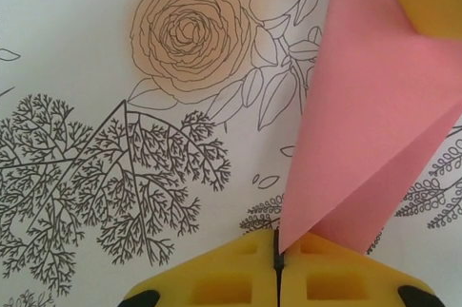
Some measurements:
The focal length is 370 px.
### Sideways and up-down adjustment to point the claw at the thin pink-red folded paper sheet near (373, 130)?
right: 2 centimetres, then up: 3 centimetres

